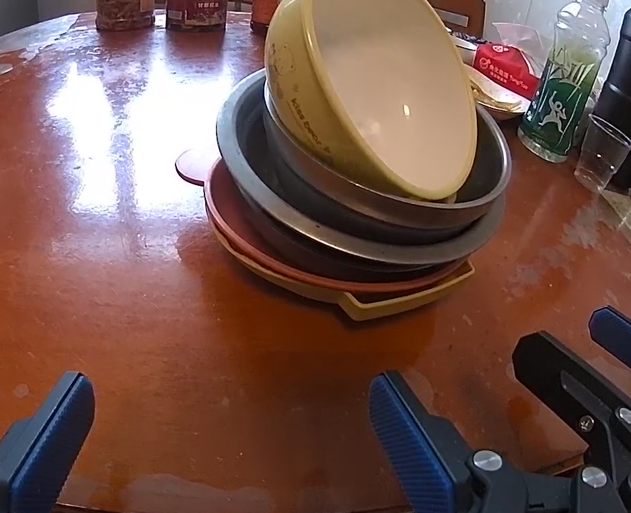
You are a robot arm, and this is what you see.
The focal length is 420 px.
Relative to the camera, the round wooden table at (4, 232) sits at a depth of 7 inches.
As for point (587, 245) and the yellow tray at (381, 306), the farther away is point (587, 245).
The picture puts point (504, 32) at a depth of 20 inches.
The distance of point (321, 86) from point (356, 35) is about 3 inches.
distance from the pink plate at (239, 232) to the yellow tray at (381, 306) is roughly 3 inches
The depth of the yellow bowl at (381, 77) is 7 inches.
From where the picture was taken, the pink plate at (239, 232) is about 7 inches away.
